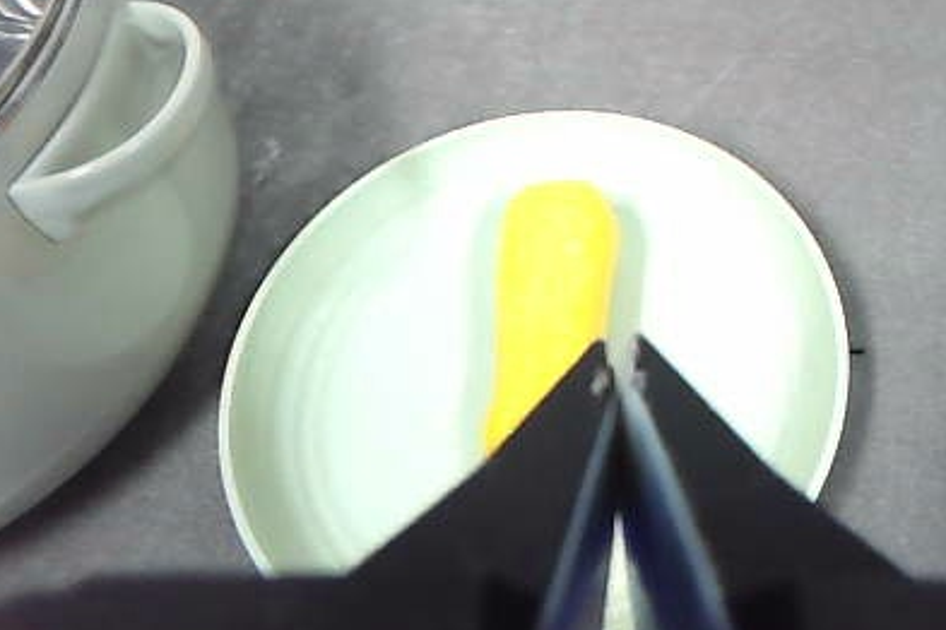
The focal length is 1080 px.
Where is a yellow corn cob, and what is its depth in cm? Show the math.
Location: (562, 227)
Opposite edges: (493, 314), (606, 322)
Apparent size = √((606 - 493)² + (322 - 314)²) = 113 px
True size ≈ 3.6 cm
Distance = focal length · true size / apparent size = 1080 · 3.6 / 113 = 34.4 cm
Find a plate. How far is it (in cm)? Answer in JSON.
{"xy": [357, 366], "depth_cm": 37.3}
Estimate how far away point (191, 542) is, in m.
0.348
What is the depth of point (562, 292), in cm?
34.2
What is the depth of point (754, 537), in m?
0.085
